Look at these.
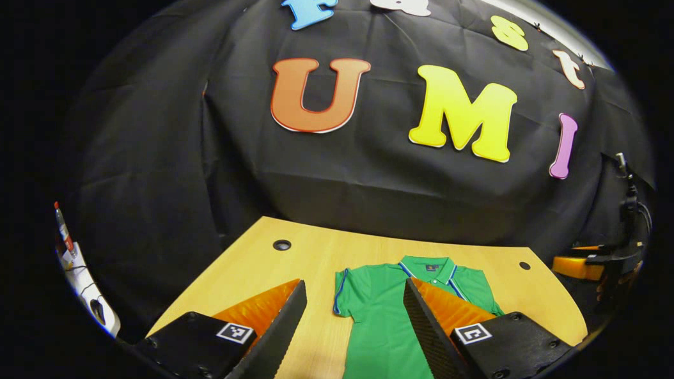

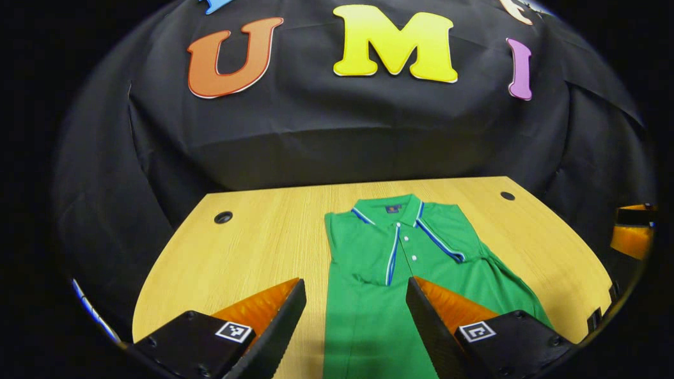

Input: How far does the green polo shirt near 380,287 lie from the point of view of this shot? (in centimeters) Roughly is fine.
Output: approximately 26 centimetres
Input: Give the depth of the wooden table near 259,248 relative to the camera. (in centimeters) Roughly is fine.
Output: approximately 35 centimetres
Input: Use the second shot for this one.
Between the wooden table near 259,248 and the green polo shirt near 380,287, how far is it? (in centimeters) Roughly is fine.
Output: approximately 23 centimetres
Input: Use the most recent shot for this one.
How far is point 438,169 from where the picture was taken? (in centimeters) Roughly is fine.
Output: approximately 58 centimetres
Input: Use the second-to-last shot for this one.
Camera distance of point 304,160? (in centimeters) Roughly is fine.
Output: approximately 59 centimetres
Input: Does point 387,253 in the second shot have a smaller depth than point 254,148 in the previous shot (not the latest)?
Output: yes
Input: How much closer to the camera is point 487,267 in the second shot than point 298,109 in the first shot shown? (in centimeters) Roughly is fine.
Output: 31 centimetres
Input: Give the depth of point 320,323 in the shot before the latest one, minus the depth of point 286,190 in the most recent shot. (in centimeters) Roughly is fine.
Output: -27 centimetres
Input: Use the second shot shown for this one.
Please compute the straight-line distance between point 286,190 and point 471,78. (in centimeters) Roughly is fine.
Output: approximately 66 centimetres
